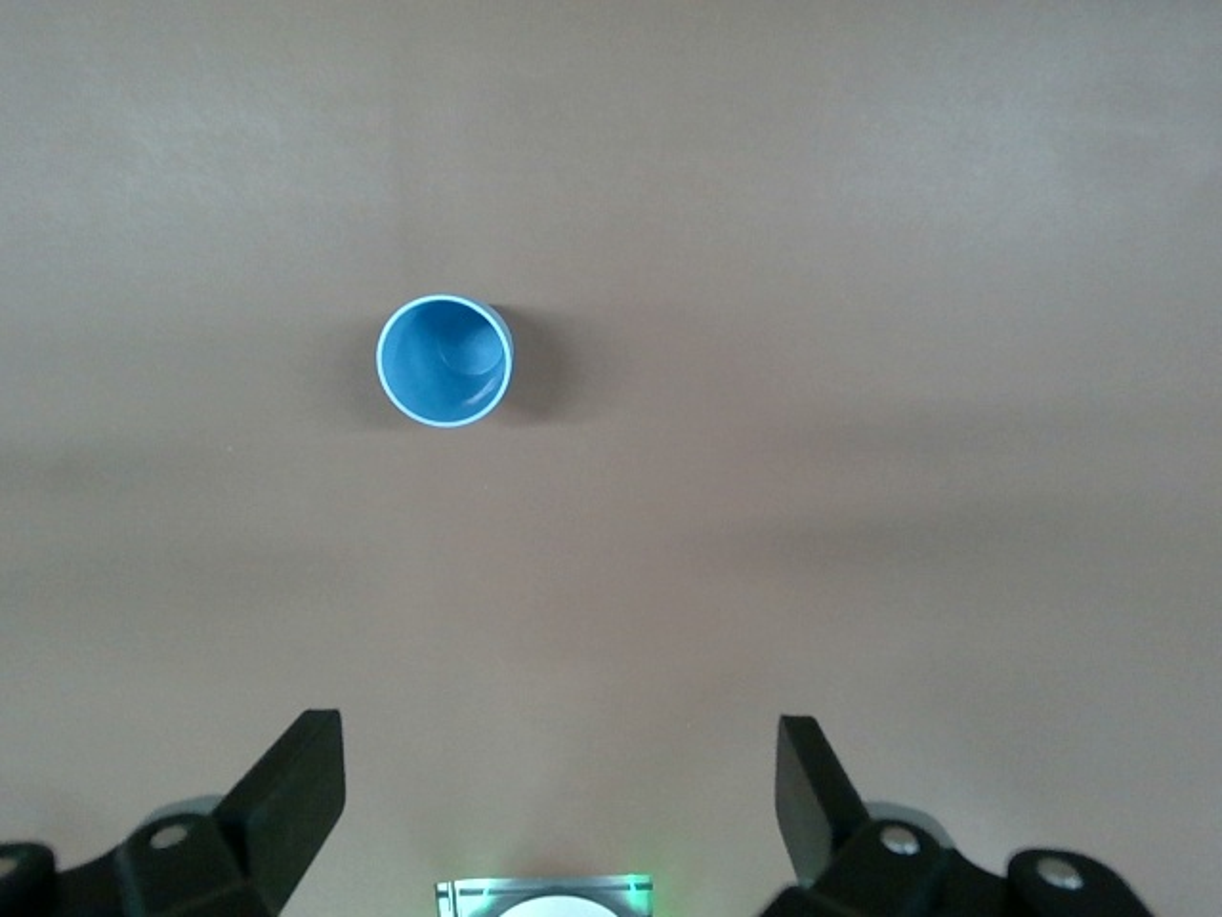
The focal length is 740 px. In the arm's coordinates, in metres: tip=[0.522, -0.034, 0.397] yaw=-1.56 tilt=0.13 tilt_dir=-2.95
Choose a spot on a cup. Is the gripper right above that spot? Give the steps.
Cup: at (447, 344)
Going straight down, the gripper lands at: (582, 411)
Gap right in the picture ~ -0.093 m
Gap up in the picture ~ 0.051 m
Picture right, in the arm's axes = (cos(yaw), sin(yaw)) = (cos(-1.56), sin(-1.56)) = (0.011, -1.000)
Picture up, in the arm's axes = (-sin(yaw), cos(yaw)) = (1.000, 0.011)
Move = gap right * picture right + gap up * picture up = -0.093 * (0.011, -1.000) + 0.051 * (1.000, 0.011) = (0.050, 0.094) m
Target = tip + move = (0.522, -0.034) + (0.050, 0.094) = (0.572, 0.060) m
Length of the move = sqrt(0.050**2 + 0.094**2) = 0.106 m
Lined up (within 0.02 m)? 0.106 >= 0.02, so no
